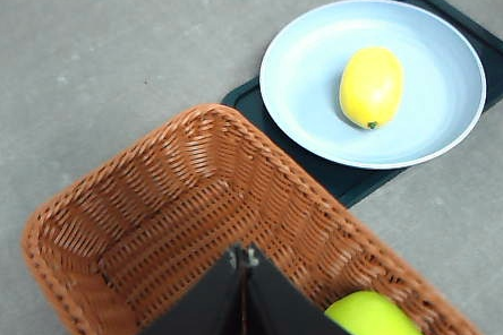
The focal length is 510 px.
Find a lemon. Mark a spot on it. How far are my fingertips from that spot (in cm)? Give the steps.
Where the fingertips would meet: at (247, 281), depth ≈ 12.3 cm
Lemon: at (372, 86), depth ≈ 43.8 cm
Ahead = object depth - fingertip depth = 43.8 - 12.3 = 31.5 cm
Right of the fingertips ≈ 10.9 cm
Down from the fingertips ≈ -9.1 cm
Total distance = √(ahead² + right² + down²) = √(31.5² + 10.9² + (-9.1)²) = 34.6 cm
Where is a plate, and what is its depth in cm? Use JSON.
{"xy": [308, 67], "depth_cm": 51.7}
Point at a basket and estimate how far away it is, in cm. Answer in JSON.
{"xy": [179, 213], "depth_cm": 44.0}
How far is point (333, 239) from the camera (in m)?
0.370
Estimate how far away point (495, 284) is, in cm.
39.2
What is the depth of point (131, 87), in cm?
52.9
